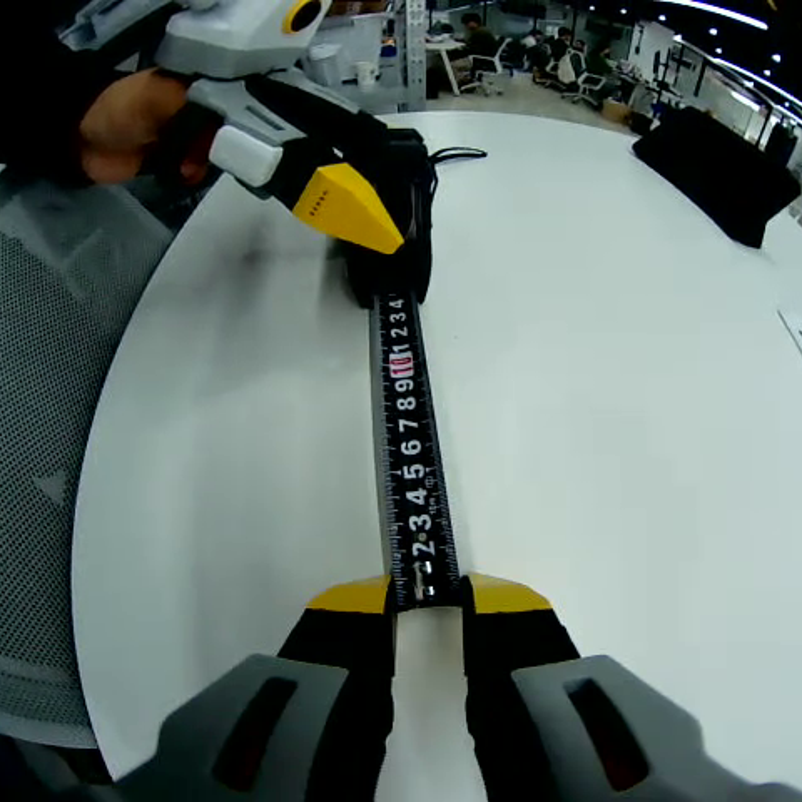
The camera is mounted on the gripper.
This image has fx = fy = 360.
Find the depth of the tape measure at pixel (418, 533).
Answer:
About 121 millimeters.
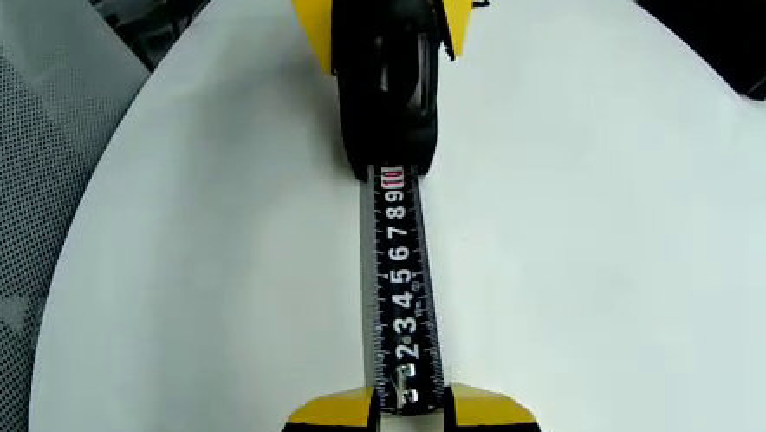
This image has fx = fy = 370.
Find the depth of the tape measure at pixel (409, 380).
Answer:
About 118 millimeters.
